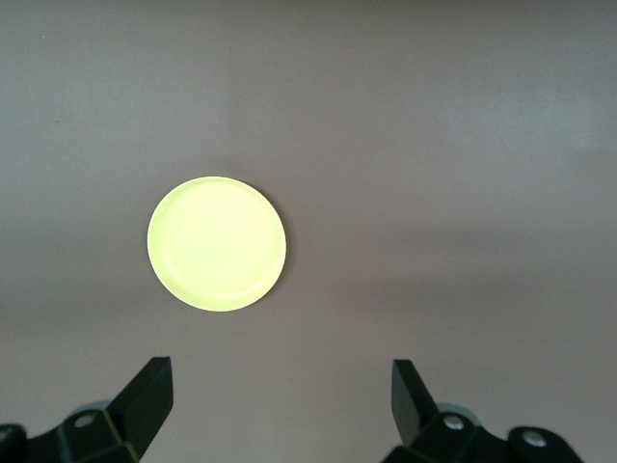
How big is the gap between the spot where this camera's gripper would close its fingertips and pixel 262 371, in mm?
419

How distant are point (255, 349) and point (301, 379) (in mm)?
82

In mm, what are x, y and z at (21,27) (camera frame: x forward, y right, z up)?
(466, -364, 258)

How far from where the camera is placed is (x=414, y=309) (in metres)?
0.54

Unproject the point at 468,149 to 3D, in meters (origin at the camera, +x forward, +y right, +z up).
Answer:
(0.497, 0.210, 0.111)

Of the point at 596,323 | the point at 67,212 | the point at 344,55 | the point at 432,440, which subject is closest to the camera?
the point at 432,440

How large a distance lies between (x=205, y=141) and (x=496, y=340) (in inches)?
19.66

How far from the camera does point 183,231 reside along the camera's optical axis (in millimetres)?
510

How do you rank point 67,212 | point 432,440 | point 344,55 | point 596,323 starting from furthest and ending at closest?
point 596,323 > point 67,212 > point 344,55 > point 432,440

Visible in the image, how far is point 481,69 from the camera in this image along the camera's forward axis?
480 mm

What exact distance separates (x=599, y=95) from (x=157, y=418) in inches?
24.10

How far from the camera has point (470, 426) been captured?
10.3 cm

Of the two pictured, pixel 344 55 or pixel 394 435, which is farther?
pixel 394 435

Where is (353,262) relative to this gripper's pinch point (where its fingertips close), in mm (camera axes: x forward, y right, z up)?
(358, 70, 18)

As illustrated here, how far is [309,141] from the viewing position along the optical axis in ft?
1.62

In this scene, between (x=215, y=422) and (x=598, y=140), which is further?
(x=215, y=422)

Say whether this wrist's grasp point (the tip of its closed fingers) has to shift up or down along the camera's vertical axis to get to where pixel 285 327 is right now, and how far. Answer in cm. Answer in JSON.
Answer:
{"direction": "down", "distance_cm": 7.7}

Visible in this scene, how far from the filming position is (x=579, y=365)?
55.1cm

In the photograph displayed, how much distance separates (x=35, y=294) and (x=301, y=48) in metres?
0.50

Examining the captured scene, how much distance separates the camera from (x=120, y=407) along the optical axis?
0.11 metres

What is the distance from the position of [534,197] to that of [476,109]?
146 millimetres

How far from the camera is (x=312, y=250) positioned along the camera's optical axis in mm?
519

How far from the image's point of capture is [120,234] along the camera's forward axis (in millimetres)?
514

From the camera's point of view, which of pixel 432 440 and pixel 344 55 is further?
pixel 344 55

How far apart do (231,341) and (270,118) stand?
32.0 cm

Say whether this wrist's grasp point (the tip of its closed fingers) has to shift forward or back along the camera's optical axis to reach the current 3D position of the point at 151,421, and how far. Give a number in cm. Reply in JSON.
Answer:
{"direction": "back", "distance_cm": 3.3}

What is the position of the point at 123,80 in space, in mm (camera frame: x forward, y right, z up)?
(478, -242, 197)
